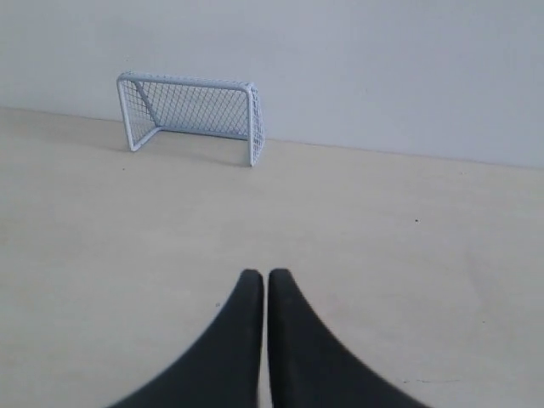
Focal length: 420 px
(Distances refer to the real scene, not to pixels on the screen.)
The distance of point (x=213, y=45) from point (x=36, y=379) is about 18.7 in.
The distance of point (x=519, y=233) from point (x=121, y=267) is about 18.0 in.
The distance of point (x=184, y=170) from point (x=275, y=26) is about 9.5 in.
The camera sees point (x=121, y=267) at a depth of 17.6 in.
